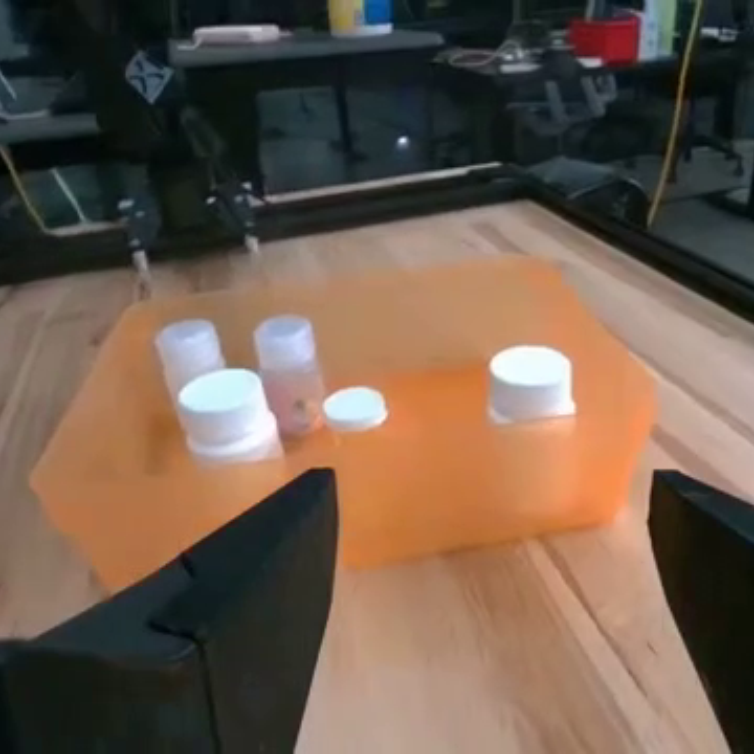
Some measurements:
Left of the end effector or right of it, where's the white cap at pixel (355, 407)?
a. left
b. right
a

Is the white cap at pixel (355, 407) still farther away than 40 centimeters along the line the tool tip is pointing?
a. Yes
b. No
b

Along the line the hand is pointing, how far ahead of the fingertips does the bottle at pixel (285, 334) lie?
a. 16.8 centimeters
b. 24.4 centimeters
b

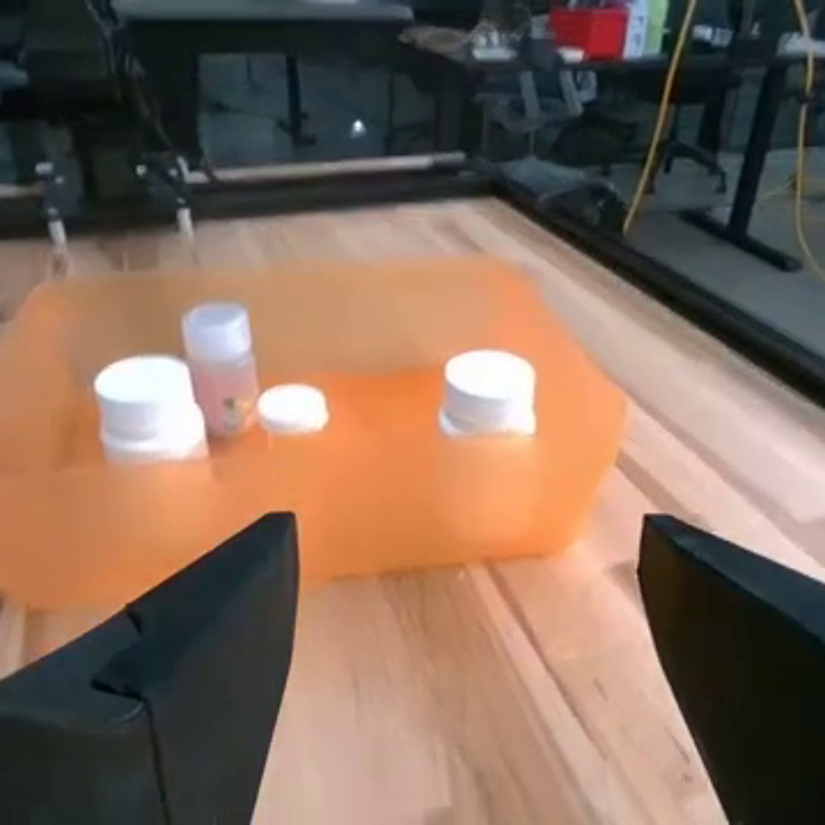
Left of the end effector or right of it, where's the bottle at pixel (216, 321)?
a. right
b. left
b

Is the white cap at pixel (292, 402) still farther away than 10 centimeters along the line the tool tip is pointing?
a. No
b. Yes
b

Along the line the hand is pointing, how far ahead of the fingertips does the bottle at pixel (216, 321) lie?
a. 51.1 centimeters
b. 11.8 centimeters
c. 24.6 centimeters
c

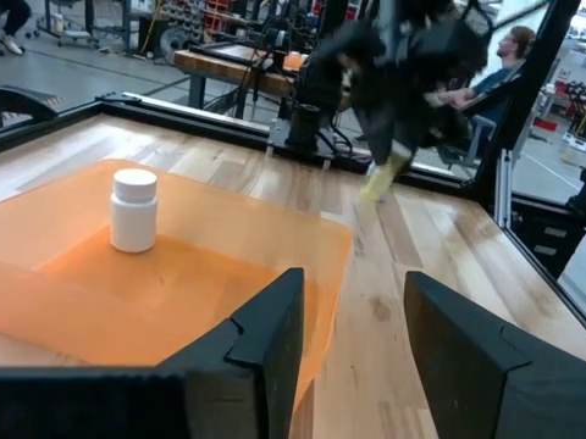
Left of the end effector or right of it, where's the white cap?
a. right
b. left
b

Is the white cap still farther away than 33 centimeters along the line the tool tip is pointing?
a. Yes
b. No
b

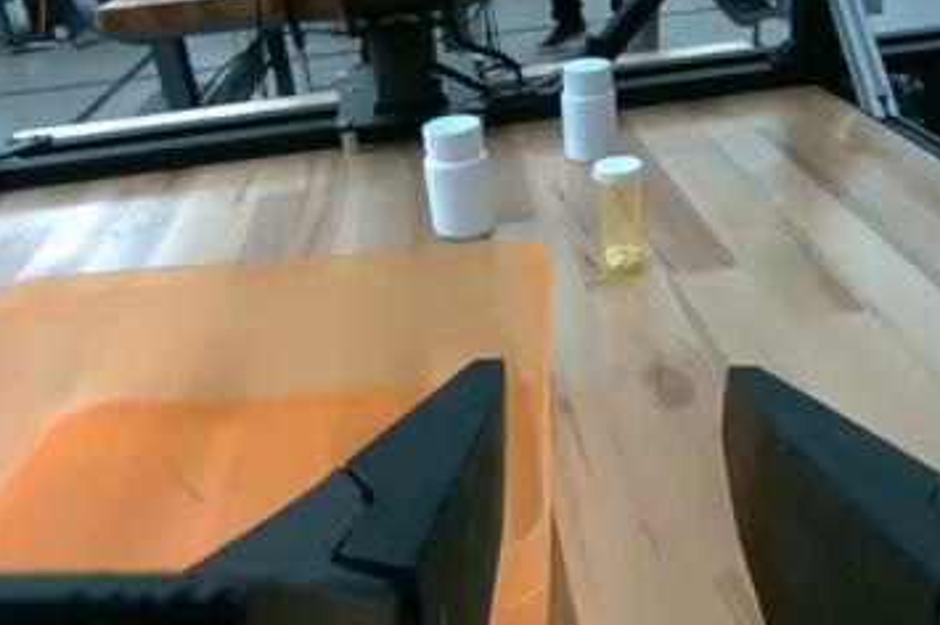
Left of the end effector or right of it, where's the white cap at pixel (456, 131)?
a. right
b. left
b

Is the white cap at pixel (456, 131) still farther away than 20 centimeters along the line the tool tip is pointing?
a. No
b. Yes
b

